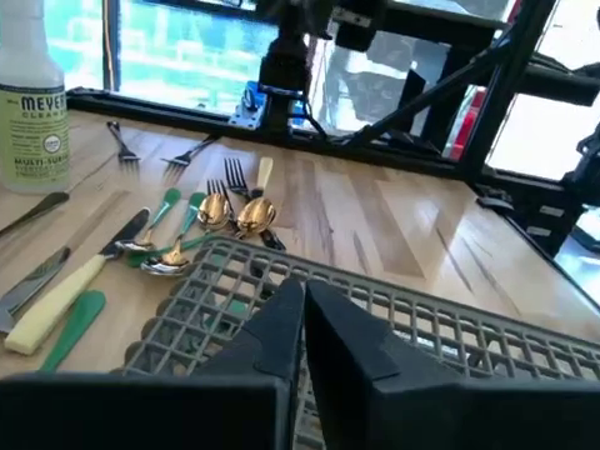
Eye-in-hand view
[request] How far is the point at column 436, row 185 from where the picture was taken in centimeters? A rough figure will do. Say it as you would aloud.
[reply] Seventy-five centimetres
[request] How much extra distance from the camera does the point at column 348, row 89 have compared with the point at column 125, row 294 in centimeters? A rough figure will do. Say it as you would aloud.
[reply] Two hundred thirty-four centimetres
[request] How distant is the point at column 125, row 294 from the point at column 456, row 243 in centimeters? A rough figure will do. Say it as you would aloud.
[reply] Forty-two centimetres
